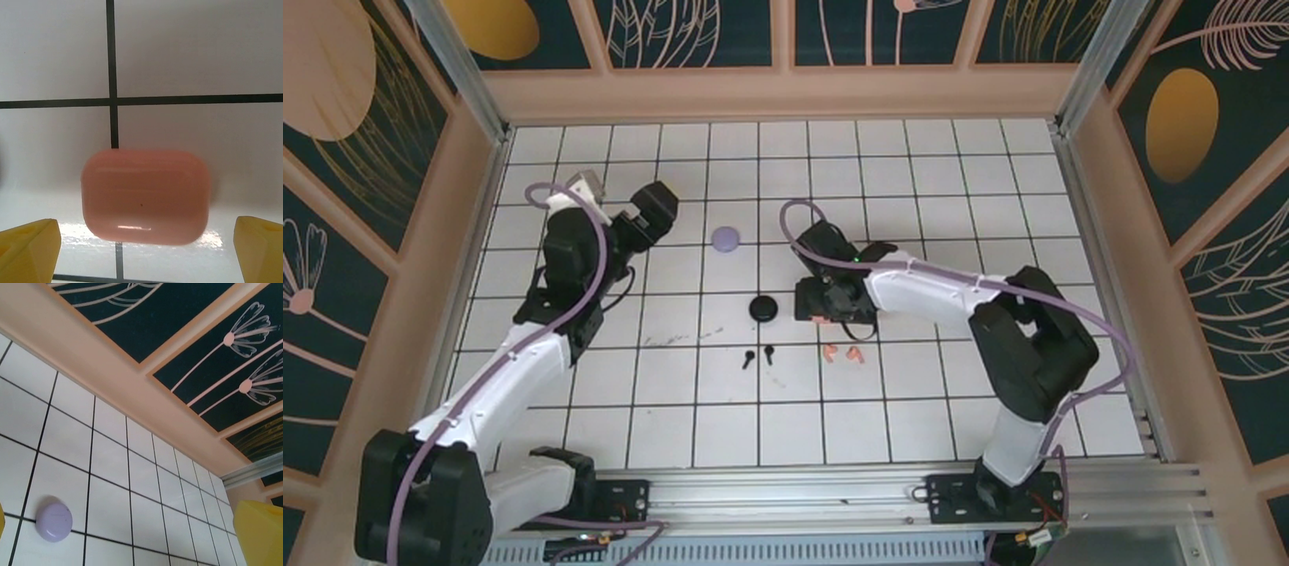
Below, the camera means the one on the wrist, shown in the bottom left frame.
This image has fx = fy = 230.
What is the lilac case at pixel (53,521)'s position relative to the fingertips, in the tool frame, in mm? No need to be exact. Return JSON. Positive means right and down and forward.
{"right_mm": -80, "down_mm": 166, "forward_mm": 140}
